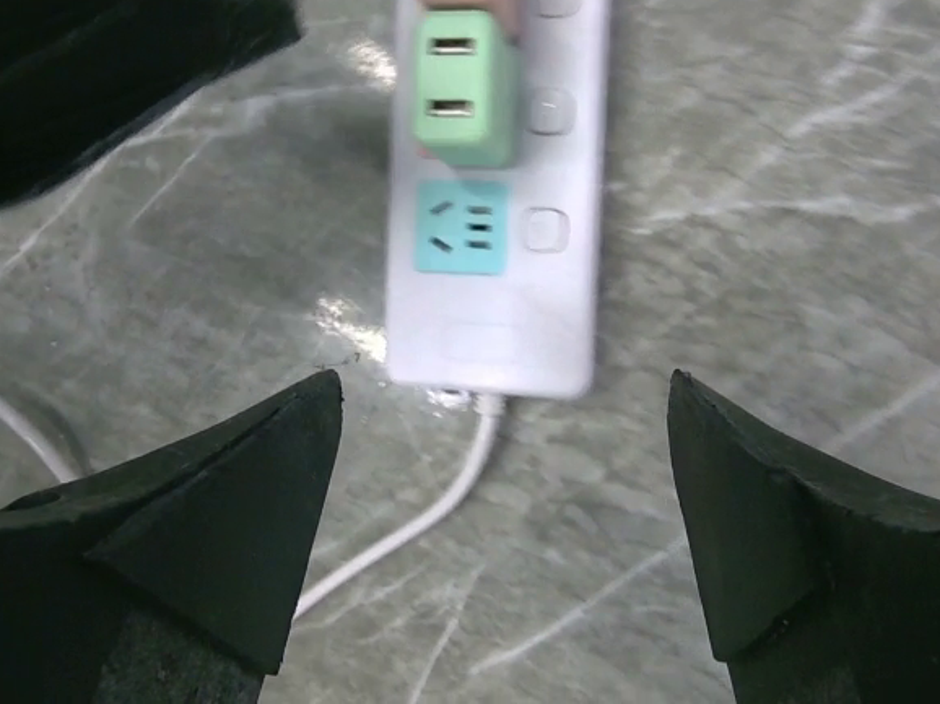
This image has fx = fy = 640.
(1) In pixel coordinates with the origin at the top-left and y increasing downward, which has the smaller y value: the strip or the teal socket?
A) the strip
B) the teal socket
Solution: B
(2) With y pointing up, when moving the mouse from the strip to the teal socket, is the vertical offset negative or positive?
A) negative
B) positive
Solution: B
